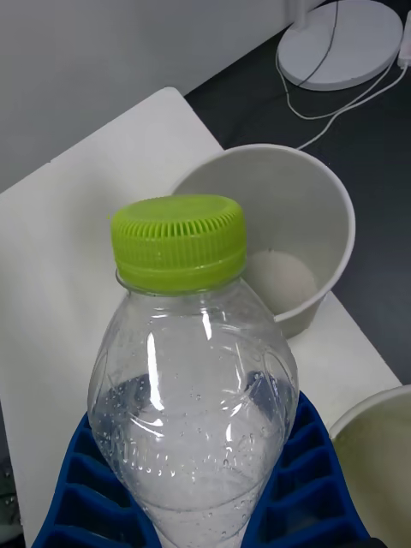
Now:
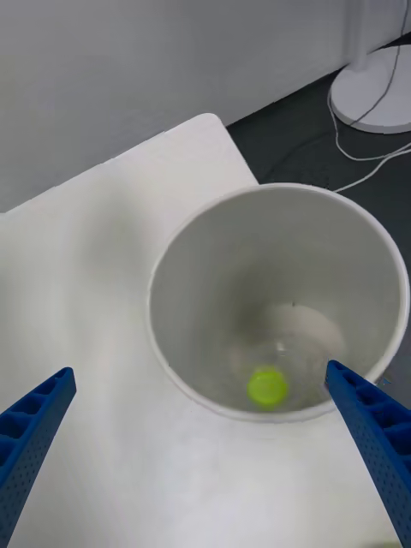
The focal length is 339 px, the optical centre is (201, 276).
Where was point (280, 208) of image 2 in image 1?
[251, 166]
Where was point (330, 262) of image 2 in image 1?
[296, 207]
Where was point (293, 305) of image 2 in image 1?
[269, 251]
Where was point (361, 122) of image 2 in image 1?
[309, 81]
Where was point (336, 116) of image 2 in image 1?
[285, 78]
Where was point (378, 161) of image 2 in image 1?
[328, 118]
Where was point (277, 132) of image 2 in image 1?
[231, 98]
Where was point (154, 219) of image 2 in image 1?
[133, 193]
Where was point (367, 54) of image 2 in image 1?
[307, 12]
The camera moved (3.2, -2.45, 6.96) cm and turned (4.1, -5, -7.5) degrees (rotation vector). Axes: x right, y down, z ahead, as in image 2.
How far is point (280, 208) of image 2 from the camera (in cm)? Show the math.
Match in image 1: (251, 166)
Lens distortion: small
With the camera's turn undone = (251, 166) rotated by (-4.1, 5, 7.5) degrees = (293, 200)
Disparity in x = 293 - 280 = 13 px
Pixels from centre = 293 - 201 = 92 px
Depth = (focal length × move right - pixels from centre × move ahead) / disparity = (339 × 3.2 - 92 × 6.96) / 13 = (1084.8 - 640.32) / 13 = 444.48 / 13 = 34.2 cm
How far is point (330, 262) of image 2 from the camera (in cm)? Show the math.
Match in image 1: (296, 207)
Lens distortion: small
With the camera's turn undone = (296, 207) rotated by (-4.1, 5, 7.5) degrees = (334, 245)
Disparity in y = 245 - 262 = -17 px
Pixels from centre = 245 - 276 = -31 px
Depth = (focal length × move down - pixels from centre × move ahead) / disparity = (339 × (-2.45) - (-31) × 6.96) / (-17) = (-830.55 - (-215.76)) / (-17) = -614.79 / (-17) = 36.2 cm
